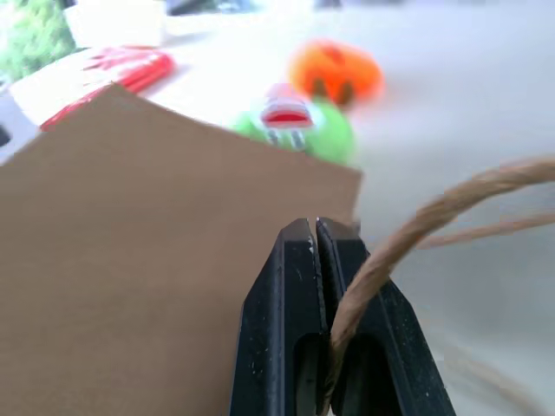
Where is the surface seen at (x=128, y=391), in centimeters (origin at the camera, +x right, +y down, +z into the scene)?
(-3.7, 4.5, 8.3)

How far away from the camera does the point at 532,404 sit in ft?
0.46

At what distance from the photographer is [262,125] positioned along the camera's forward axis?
0.25 meters

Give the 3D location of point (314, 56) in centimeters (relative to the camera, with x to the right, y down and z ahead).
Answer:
(3.5, -14.5, 32.5)

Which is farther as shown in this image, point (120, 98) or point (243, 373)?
point (120, 98)

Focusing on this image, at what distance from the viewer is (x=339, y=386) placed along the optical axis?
6.2cm

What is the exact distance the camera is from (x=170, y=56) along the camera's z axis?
487mm

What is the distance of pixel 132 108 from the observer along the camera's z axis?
0.577 ft

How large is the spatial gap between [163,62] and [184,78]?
1.61 inches

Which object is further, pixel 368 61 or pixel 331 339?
pixel 368 61

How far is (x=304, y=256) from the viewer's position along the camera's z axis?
71mm

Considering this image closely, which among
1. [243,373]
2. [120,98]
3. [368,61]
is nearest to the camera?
[243,373]

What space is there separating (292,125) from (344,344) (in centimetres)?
20.8

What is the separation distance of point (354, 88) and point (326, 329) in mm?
306

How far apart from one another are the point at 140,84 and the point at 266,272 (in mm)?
449

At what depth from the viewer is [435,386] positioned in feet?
0.18

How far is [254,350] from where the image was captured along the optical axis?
0.06 meters

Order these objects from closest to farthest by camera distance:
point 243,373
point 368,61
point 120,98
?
point 243,373 → point 120,98 → point 368,61

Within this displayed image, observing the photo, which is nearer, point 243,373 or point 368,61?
point 243,373

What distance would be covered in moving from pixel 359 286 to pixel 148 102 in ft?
0.54

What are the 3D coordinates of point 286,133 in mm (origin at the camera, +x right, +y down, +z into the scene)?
(6, -54, 245)

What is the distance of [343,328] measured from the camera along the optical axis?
58mm

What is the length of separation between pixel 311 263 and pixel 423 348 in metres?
0.03
